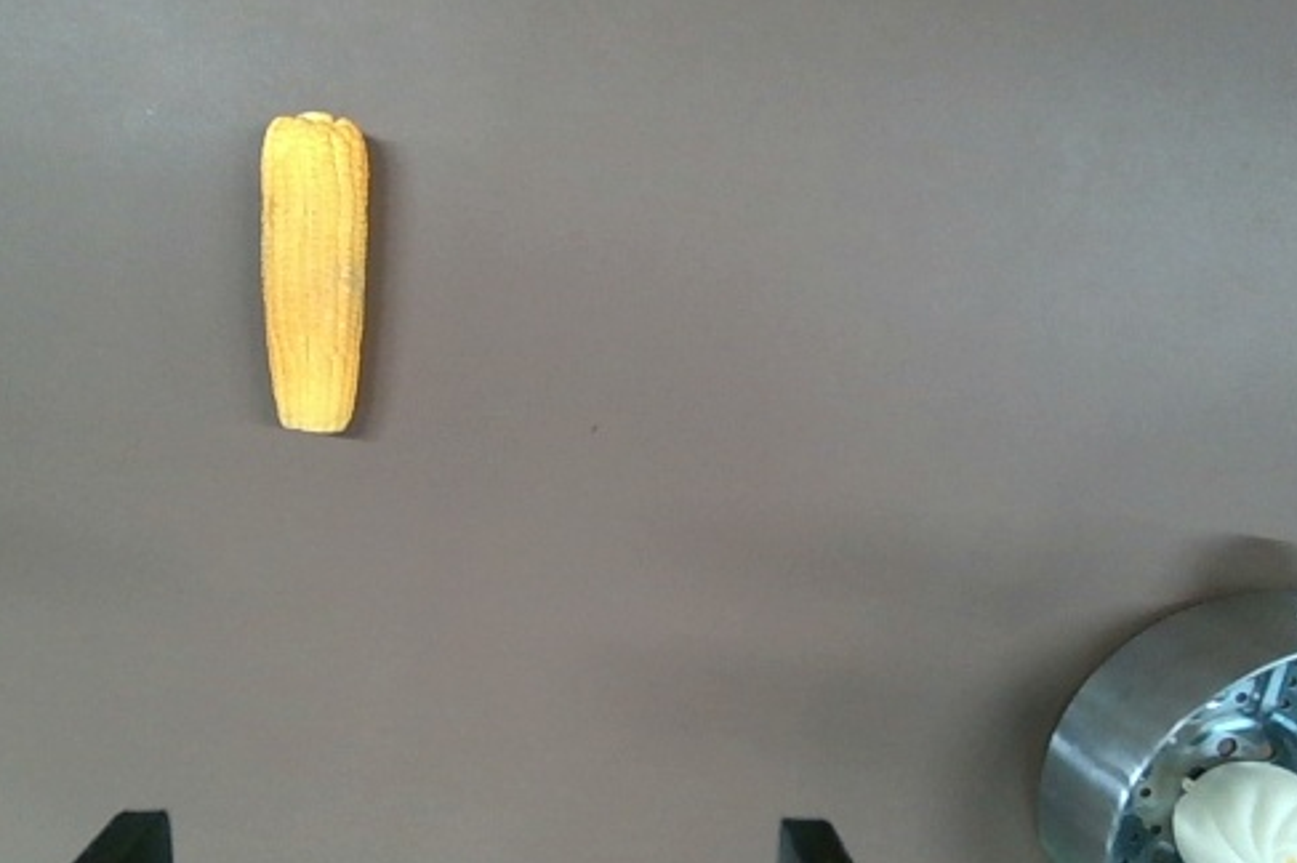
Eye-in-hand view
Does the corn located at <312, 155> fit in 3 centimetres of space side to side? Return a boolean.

false

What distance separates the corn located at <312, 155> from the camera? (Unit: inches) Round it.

The corn located at <312, 155> sits about 19 inches away.

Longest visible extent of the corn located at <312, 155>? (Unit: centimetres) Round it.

15 centimetres end to end.

